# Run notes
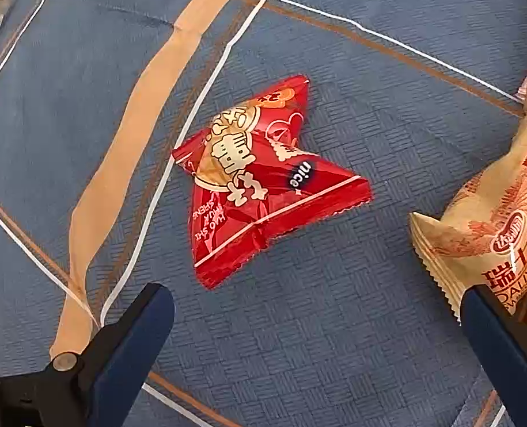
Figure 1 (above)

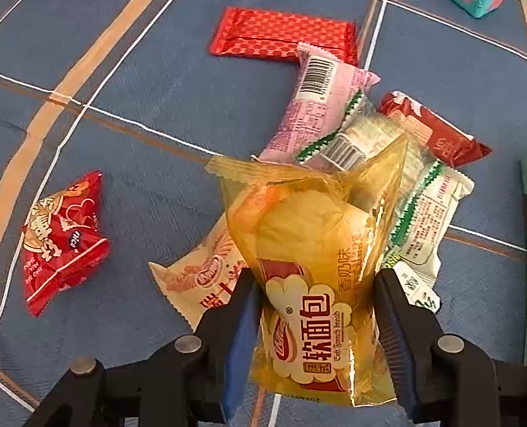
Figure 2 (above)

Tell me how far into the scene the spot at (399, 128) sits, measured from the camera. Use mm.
195 mm
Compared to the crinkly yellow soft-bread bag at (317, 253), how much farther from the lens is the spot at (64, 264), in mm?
75 mm
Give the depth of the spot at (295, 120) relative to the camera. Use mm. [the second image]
214 mm
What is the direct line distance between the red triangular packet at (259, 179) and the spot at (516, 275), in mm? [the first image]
101 mm
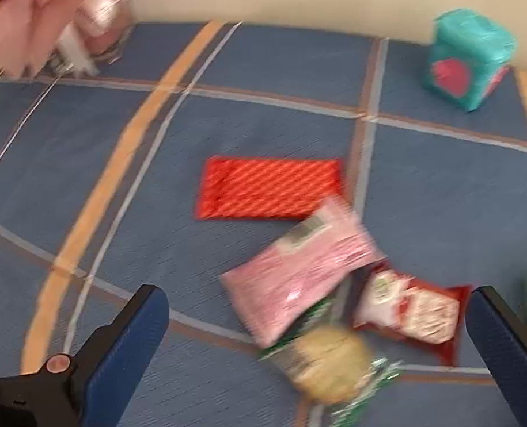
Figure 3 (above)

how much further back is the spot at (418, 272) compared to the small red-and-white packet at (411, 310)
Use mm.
34 mm
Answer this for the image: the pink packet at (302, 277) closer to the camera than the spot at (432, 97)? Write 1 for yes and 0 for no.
1
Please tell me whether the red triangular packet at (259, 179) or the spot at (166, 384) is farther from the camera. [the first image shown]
the spot at (166, 384)
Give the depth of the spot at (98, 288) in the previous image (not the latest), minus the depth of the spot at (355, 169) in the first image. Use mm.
50 mm
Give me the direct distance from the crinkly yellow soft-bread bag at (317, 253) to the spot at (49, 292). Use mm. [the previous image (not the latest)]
157 mm
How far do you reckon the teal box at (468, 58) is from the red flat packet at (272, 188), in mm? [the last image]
230 mm
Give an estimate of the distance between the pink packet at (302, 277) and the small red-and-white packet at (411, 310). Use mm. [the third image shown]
77 mm
